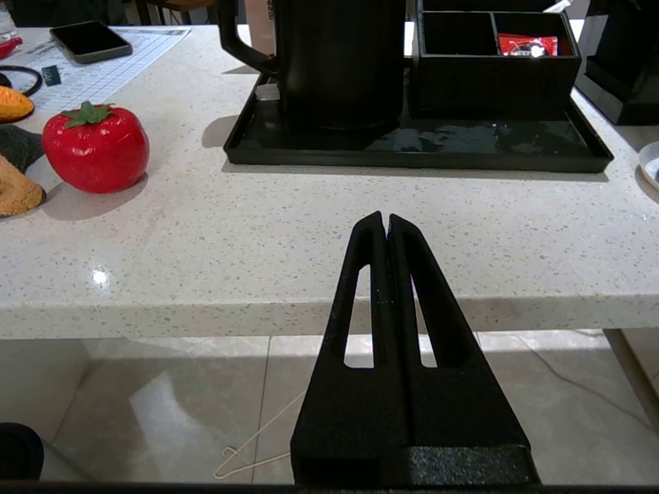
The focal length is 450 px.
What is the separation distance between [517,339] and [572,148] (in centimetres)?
98.2

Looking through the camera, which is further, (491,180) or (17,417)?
(17,417)

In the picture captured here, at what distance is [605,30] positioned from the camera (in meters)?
0.503

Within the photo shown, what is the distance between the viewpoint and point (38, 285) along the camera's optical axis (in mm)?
332

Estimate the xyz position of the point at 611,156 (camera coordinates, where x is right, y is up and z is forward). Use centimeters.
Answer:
(25.7, 8.2, 39.1)

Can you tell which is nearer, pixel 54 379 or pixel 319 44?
pixel 319 44

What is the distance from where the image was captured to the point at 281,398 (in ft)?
4.091

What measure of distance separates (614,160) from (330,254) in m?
0.300

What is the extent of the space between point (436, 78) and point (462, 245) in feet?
0.723

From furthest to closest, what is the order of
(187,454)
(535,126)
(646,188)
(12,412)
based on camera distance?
(187,454)
(12,412)
(535,126)
(646,188)

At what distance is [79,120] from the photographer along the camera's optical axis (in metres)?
0.369

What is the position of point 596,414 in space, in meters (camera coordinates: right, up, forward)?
(0.703, -0.440, 1.125)

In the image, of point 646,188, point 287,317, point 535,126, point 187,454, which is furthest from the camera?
point 187,454

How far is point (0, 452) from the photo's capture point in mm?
873

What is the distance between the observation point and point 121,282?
331mm

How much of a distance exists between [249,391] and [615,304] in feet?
3.678

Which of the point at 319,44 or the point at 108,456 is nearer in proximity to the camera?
the point at 319,44

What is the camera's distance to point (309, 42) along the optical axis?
421mm

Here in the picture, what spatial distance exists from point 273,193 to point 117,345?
120.7 cm

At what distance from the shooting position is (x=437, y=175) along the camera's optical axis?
41.3 centimetres

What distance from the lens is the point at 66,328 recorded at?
13.10 inches

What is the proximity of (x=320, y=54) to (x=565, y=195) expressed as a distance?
25.9cm

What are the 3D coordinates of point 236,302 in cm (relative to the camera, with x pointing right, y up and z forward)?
(-6.4, -3.9, 31.3)
